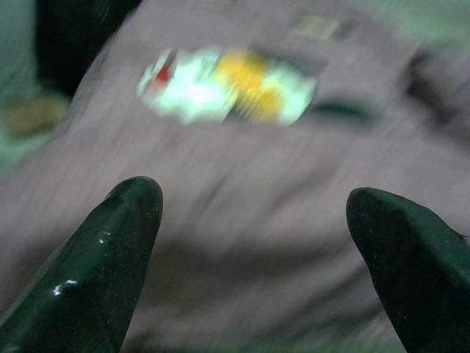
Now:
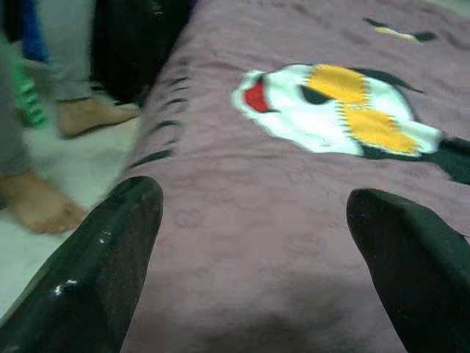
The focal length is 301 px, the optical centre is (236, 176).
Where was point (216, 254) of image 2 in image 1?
[65, 183]
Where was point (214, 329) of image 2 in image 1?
[51, 228]
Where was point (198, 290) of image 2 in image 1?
[43, 204]
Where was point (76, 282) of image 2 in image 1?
on the gripper
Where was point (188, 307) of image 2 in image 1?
[33, 214]
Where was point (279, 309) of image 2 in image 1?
hidden
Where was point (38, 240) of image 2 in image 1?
out of view
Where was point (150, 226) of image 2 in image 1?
on the gripper
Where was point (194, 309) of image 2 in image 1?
[38, 216]
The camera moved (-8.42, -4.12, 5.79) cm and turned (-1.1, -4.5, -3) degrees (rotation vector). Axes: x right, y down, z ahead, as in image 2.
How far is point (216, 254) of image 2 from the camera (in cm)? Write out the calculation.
In image 1: (65, 183)
Lens distortion: small
With the camera's turn undone = (65, 183) rotated by (1.1, 4.5, 3) degrees = (95, 169)
Parallax in x = 95 − 216 = -121 px
Pixels from centre = 95 − 236 = -141 px
Depth = (focal length × move right − pixels from centre × move ahead) / parallax = (301 × (-8.42) − (-141) × 5.79) / (-121) = (-2534.42 − (-816.39)) / (-121) = -1718.03 / (-121) = 14.2 cm
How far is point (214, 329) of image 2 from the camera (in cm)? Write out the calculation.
In image 1: (51, 228)
Lens distortion: small
With the camera's turn undone = (51, 228) rotated by (1.1, 4.5, 3) degrees = (80, 211)
Parallax in x = 80 − 214 = -134 px
Pixels from centre = 80 − 236 = -156 px
Depth = (focal length × move right − pixels from centre × move ahead) / parallax = (301 × (-8.42) − (-156) × 5.79) / (-134) = (-2534.42 − (-903.24)) / (-134) = -1631.18 / (-134) = 12.2 cm
